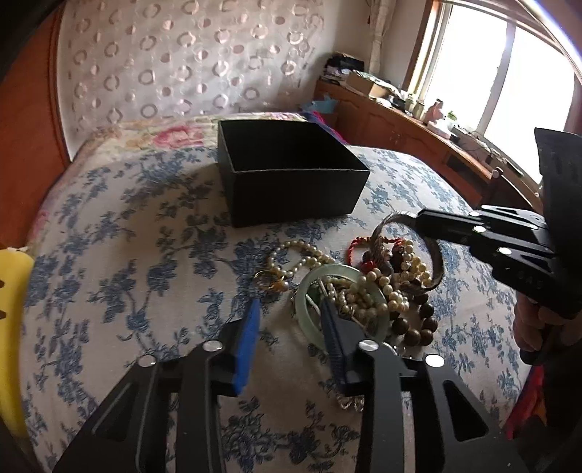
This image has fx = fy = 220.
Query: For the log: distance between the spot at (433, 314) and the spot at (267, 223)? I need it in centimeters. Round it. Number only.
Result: 18
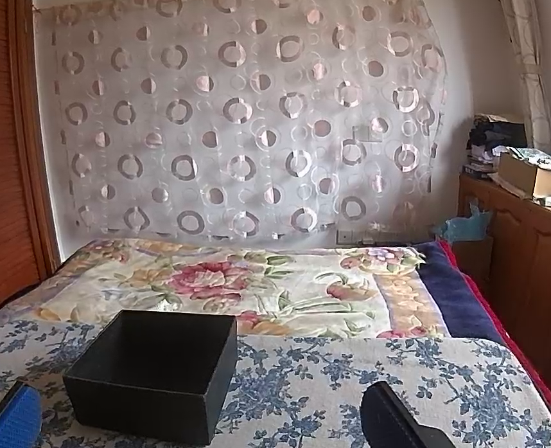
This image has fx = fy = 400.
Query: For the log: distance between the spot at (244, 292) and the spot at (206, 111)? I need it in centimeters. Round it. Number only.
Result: 127
